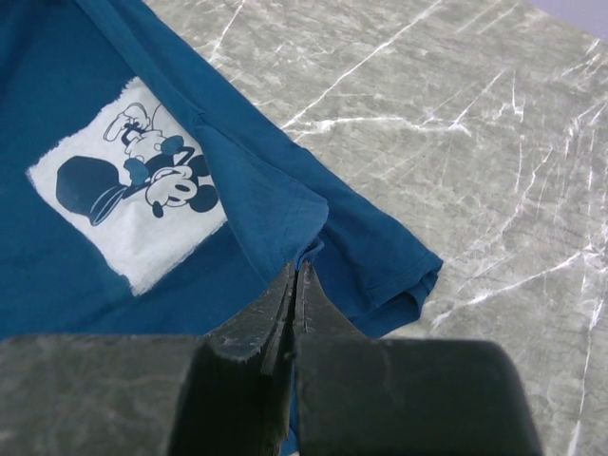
Question: Distance, the surface at (50, 36) to the surface at (463, 19)?
1: 45.6 cm
2: 22.3 cm
Answer: 1: 45.6 cm

Question: camera to the surface at (57, 104) distance pls
1: 37.5 cm
2: 9.9 cm
3: 19.3 cm
4: 5.1 cm
Answer: 1: 37.5 cm

Question: Depth of the surface at (17, 177) from the viewer?
1: 35.3 cm
2: 17.7 cm
Answer: 1: 35.3 cm

Question: What's the distance from my viewpoint to the surface at (50, 36)?
1: 26.8 cm
2: 39.6 cm
Answer: 2: 39.6 cm

Question: Guess how far the surface at (283, 108) is from the lens.
1: 161.8 cm
2: 79.0 cm
3: 38.6 cm
Answer: 3: 38.6 cm

Question: Estimate the camera's range to the surface at (463, 19).
1: 84.5 cm
2: 42.6 cm
Answer: 2: 42.6 cm

Question: How far does the surface at (314, 350) lie from the point of view of this shot?
1: 3.3 cm
2: 5.3 cm
3: 2.1 cm
Answer: 1: 3.3 cm

